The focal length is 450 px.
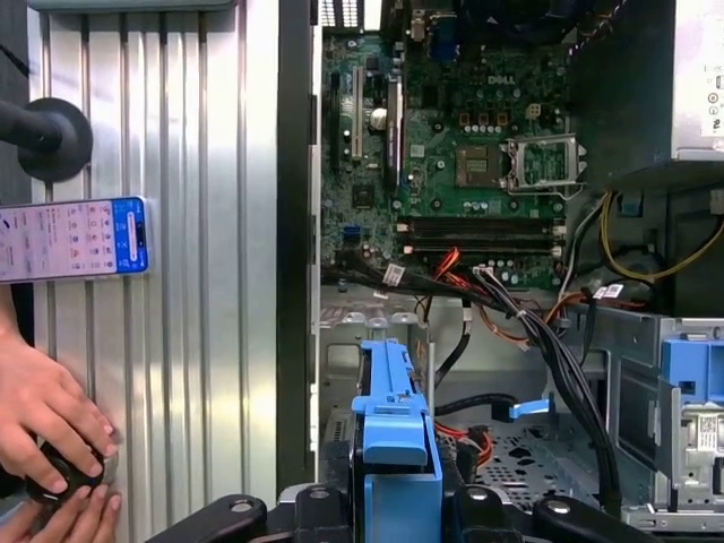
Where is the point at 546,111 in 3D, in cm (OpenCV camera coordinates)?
(18.1, -15.9, 43.1)

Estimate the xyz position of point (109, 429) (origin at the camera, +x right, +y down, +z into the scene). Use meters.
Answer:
(-0.255, 0.156, 0.453)

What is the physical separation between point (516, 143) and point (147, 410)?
1.496 feet

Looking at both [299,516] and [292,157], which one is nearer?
[299,516]

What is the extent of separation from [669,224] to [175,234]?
49.3 centimetres

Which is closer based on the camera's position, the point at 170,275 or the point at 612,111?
the point at 612,111

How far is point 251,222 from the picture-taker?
452mm

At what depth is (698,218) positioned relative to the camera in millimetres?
400

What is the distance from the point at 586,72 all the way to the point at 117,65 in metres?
0.455

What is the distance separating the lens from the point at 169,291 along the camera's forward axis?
45.8 cm

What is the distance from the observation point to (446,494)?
0.383ft

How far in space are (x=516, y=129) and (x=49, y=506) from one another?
558mm

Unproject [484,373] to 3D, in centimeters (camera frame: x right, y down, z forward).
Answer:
(12.7, 9.9, 45.6)

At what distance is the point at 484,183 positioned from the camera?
1.416 ft

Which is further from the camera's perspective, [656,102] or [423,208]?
[423,208]

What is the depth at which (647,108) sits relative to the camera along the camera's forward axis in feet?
1.053

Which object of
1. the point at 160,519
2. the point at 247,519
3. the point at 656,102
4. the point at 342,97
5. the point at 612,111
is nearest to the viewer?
the point at 247,519

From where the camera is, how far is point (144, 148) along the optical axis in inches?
17.68

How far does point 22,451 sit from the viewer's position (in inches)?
15.44

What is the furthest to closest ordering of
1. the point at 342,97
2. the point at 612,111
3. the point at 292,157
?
the point at 342,97, the point at 612,111, the point at 292,157

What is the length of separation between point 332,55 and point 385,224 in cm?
17.1

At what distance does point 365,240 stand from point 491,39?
0.686 feet

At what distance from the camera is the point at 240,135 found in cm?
45.1
